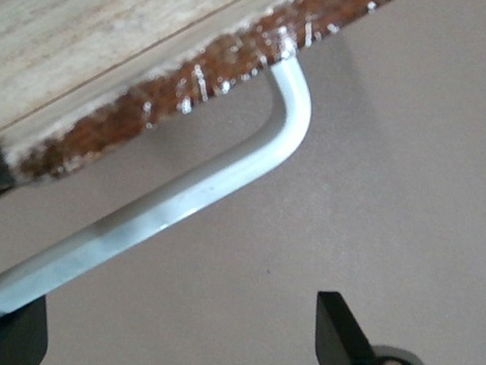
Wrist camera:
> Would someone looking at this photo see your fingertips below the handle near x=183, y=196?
Yes.
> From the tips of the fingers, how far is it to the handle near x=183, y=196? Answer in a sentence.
It measures 5.8 cm.
